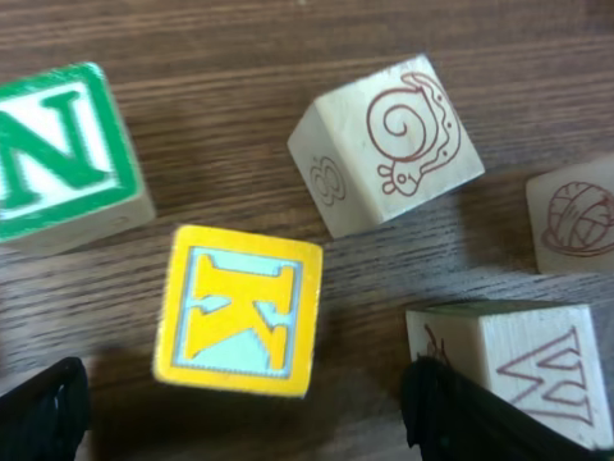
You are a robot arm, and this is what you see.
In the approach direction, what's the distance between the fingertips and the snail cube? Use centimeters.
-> 1.8 cm.
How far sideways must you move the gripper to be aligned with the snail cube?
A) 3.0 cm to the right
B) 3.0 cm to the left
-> A) 3.0 cm to the right
